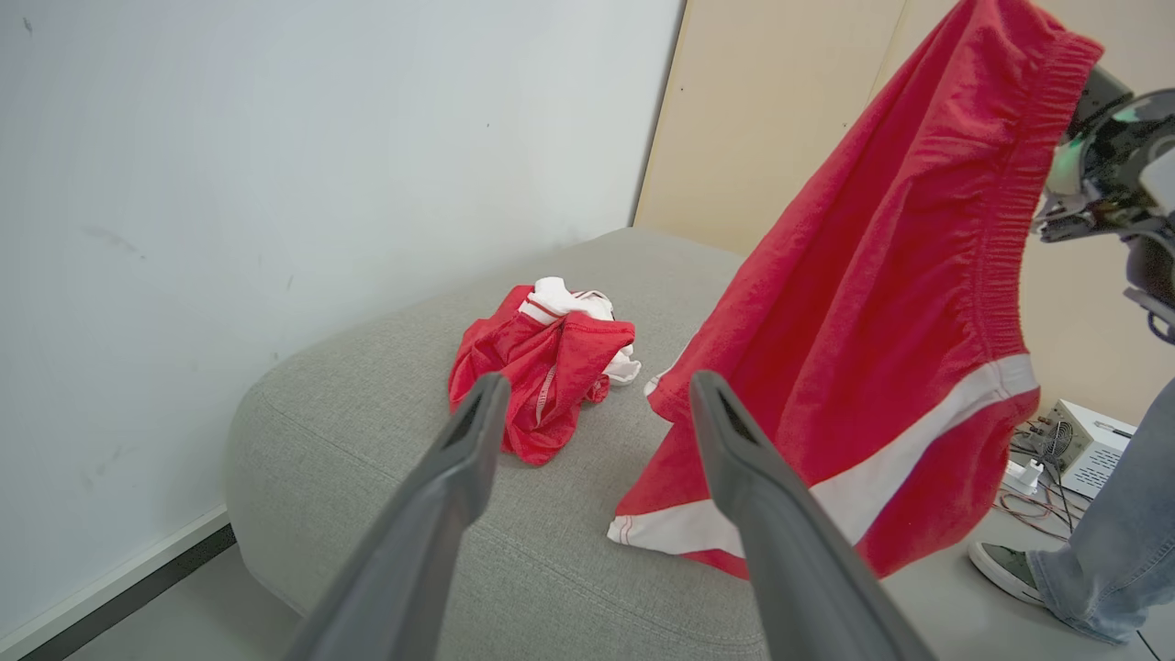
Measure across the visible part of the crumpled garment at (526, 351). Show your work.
Physical size ≈ 11.8 cm
Opposite edges: (492, 316), (580, 406)
Apparent size = √((580 − 492)² + (406 − 316)²) = 126 px
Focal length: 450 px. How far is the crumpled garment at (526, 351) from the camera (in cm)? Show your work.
Distance = focal length × physical size / apparent size = 450 × 11.8 / 126 = 42.1 cm
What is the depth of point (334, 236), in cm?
59.4
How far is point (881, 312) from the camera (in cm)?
22.0
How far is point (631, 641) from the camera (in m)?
0.303
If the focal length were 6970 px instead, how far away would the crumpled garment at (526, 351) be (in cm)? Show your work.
Distance = focal length × physical size / apparent size = 6970 × 11.8 / 126 = 652.7 cm
